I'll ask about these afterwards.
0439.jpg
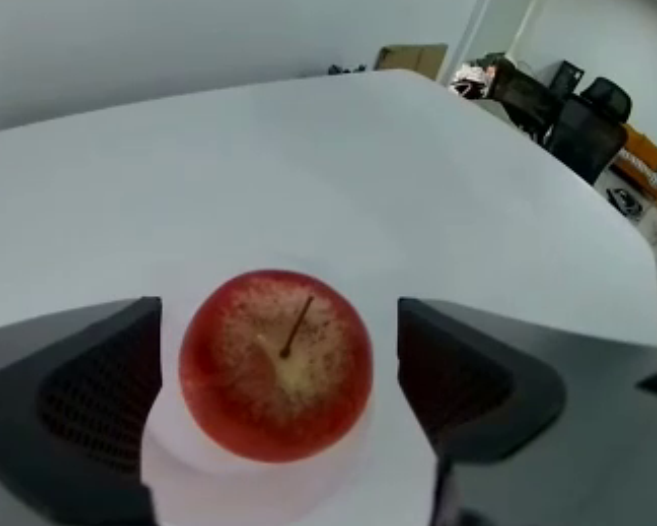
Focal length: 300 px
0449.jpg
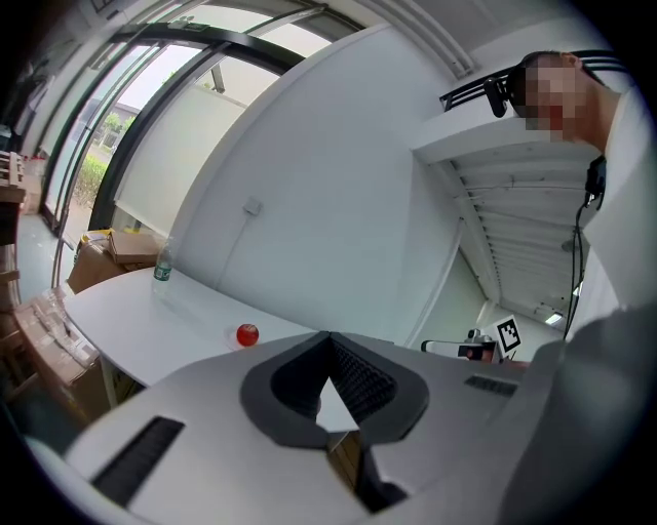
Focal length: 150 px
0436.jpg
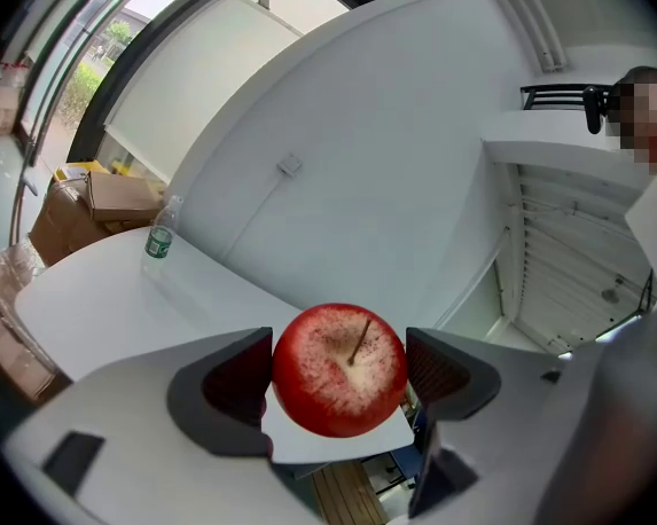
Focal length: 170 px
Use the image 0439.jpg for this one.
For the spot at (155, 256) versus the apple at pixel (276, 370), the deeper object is the spot at (155, 256).
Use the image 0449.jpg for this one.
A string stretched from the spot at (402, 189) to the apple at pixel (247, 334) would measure 1.380m.
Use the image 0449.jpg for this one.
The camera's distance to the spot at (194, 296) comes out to 0.538m.
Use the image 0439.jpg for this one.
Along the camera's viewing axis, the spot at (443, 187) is 0.328m out.
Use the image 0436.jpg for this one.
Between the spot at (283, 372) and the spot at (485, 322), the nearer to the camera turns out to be the spot at (283, 372).
